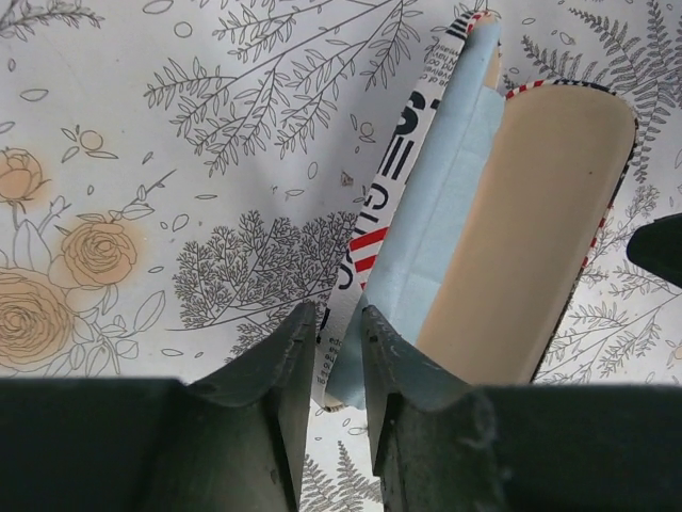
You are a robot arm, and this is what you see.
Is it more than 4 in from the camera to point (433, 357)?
Yep
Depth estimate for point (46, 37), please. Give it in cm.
Somewhere near 14.8 cm.
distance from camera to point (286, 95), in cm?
The camera is 17.2 cm from point (286, 95).
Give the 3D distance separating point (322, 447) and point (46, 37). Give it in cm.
Around 20.7 cm.
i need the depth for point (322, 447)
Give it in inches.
Roughly 8.2 in from the viewpoint.
